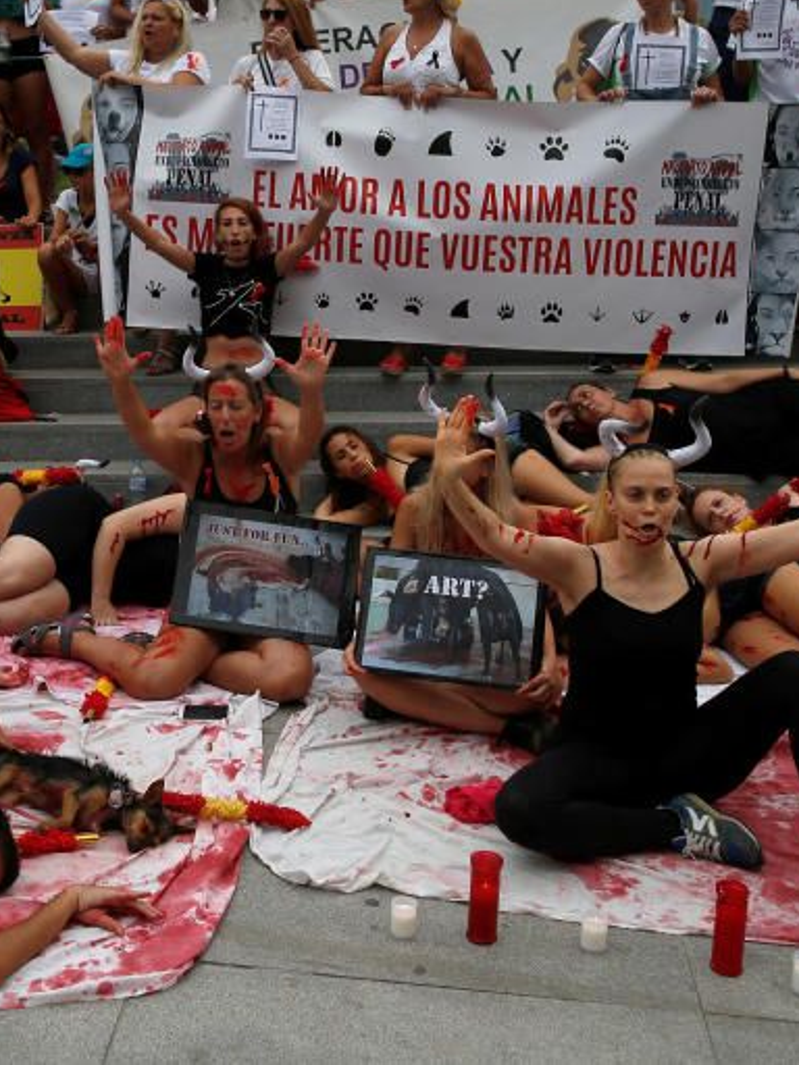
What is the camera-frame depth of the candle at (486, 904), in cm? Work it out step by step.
Edges: (486, 850), (481, 946)
True size across the line of sight ≈ 23.1 cm
Size in pixels = √((486 - 481)² + (946 - 850)²) = 96 px
Focal length ≈ 1460 px
Distance from the camera = focal length × true size / size in pixels = 1460 × 23.1 / 96 = 351.3 cm
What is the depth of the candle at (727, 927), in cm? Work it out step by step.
Edges: (733, 876), (727, 978)
True size across the line of sight ≈ 23.4 cm
Size in pixels = √((733 - 727)² + (978 - 876)²) = 102 px
Distance from the camera = focal length × true size / size in pixels = 1460 × 23.4 / 102 = 334.9 cm
